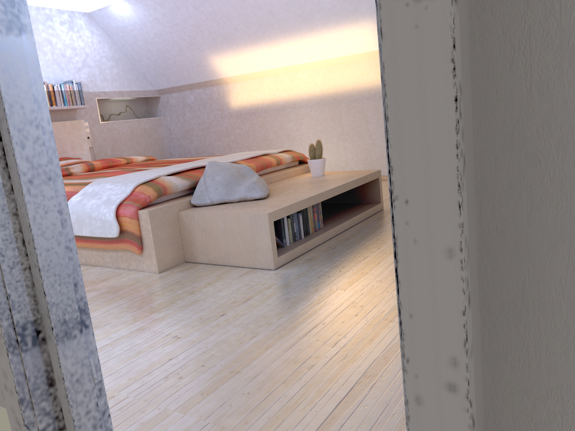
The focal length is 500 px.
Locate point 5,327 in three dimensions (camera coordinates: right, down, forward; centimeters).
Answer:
(-60, 24, 106)

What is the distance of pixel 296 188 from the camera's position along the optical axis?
329 cm

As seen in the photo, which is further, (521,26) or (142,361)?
(142,361)

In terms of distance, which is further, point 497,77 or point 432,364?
point 497,77

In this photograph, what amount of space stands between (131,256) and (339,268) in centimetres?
122

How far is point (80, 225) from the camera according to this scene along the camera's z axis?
2948mm

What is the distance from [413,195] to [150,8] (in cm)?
564

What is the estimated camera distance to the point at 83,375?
3.85 ft

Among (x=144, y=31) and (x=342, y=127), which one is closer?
(x=342, y=127)

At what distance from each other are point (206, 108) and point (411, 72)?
20.0ft

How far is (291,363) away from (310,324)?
11.8 inches

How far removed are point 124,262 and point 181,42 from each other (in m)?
3.60

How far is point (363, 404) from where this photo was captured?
4.37 ft

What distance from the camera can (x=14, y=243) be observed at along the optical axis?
107 centimetres

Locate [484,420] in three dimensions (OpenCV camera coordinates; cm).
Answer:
(28, 29, 70)

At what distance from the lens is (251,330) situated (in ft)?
6.18

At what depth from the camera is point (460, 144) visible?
465 mm

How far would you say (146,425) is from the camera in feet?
4.44

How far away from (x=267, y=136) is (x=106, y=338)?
4240 millimetres

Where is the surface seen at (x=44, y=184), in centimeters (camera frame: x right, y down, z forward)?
(-53, -7, 109)

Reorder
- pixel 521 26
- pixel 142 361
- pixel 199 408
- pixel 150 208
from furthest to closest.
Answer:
pixel 150 208 > pixel 142 361 > pixel 199 408 > pixel 521 26

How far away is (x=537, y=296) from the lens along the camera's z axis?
24.4 inches

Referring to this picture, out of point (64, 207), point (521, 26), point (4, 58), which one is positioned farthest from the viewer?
point (64, 207)
